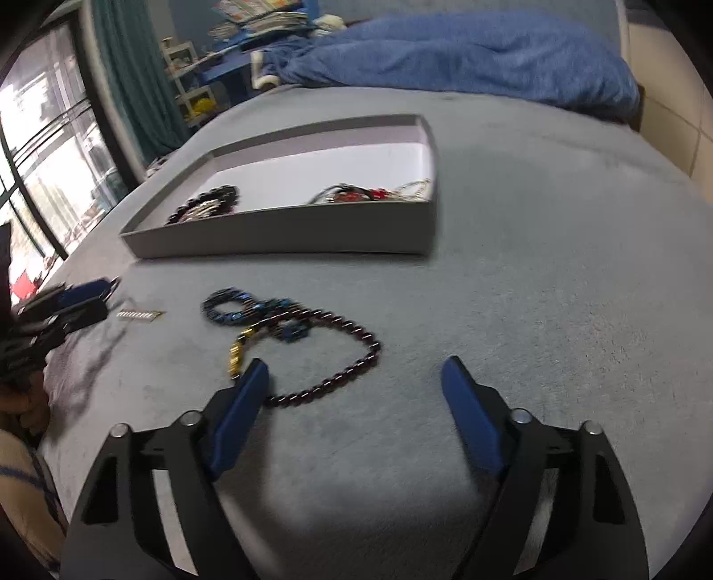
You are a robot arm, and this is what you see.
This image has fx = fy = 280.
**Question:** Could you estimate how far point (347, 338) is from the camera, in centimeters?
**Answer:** 13.0 cm

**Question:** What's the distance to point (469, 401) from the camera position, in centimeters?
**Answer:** 8.2 cm

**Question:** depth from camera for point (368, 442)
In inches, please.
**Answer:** 3.8 in

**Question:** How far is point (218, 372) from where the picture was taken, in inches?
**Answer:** 5.0 in

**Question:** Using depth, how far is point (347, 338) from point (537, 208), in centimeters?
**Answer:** 18.2 cm

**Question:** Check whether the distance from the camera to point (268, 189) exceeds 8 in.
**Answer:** yep

